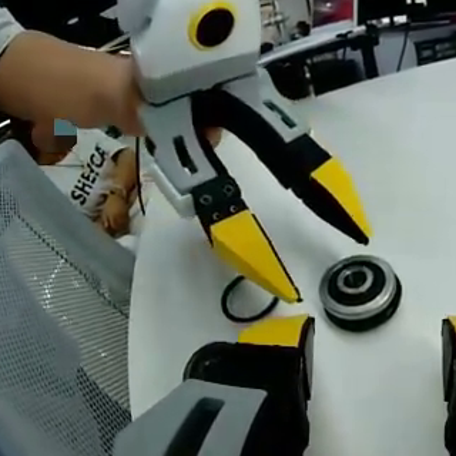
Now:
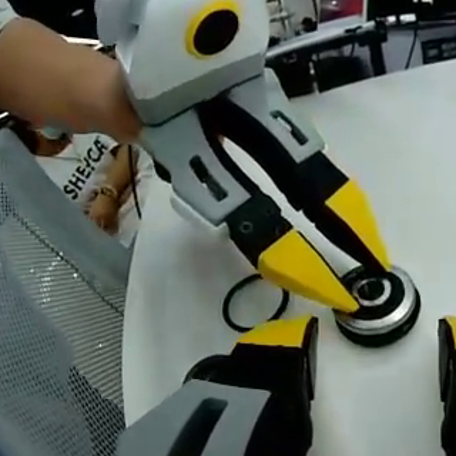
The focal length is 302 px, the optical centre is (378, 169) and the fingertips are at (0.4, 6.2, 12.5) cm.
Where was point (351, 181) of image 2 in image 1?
[334, 159]
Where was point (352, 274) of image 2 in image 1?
[339, 265]
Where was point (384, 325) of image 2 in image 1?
[367, 310]
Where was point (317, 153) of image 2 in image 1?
[304, 135]
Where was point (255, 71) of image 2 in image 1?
[249, 69]
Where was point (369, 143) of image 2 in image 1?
[361, 144]
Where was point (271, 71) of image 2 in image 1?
[265, 71]
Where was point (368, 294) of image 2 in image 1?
[352, 282]
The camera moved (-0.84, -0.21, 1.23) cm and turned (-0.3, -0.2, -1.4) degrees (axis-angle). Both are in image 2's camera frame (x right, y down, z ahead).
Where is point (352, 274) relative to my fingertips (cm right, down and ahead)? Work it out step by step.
Same point in image 1: (339, 265)
Lens distortion: small
With the camera's turn undone = (339, 265) rotated by (0.3, 0.2, 1.4) degrees = (338, 262)
Parallax in x = 338 - 352 = -14 px
Pixels from centre = 338 - 378 = -40 px
Depth = (focal length · move right - pixels from centre · move ahead) / parallax = (302 · (-0.84) - (-40) · 1.23) / (-14) = (-253.68 - (-49.2)) / (-14) = -204.48 / (-14) = 14.6 cm
Right of the camera ≈ -1.3 cm
Down from the camera ≈ 5.3 cm
From the fingertips = (right, down, depth) - fingertips = (-1.3, 5.3, 14.6) - (0.4, 6.2, 12.5) = (-1.7, -0.9, 2.1) cm
Would the fingertips close on that exact spot? no
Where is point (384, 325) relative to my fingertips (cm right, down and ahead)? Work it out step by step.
Same point in image 1: (367, 310)
Lens distortion: too large to triangulate
Depth by eye ≈ 12.0 cm
Right of the camera ≈ 0.3 cm
Down from the camera ≈ 6.8 cm
From the fingertips = (right, down, depth) - fingertips = (0.3, 6.8, 12.0) - (0.4, 6.2, 12.5) = (-0.1, 0.6, -0.5) cm
Would the fingertips close on that exact spot? yes
